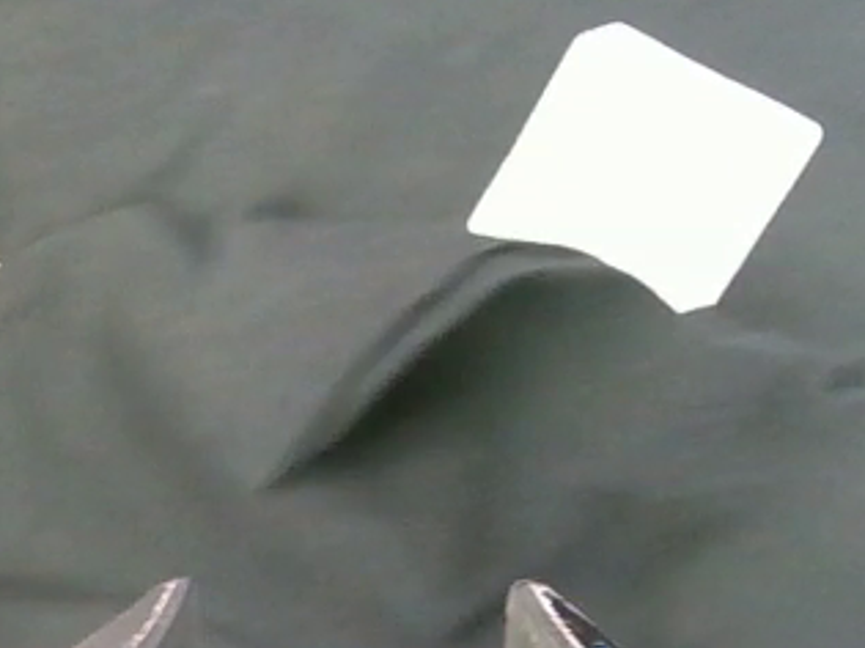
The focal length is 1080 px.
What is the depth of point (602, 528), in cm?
23.3
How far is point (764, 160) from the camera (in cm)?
22.1
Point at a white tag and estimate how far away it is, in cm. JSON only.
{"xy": [652, 163], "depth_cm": 22.7}
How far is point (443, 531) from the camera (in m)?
0.242
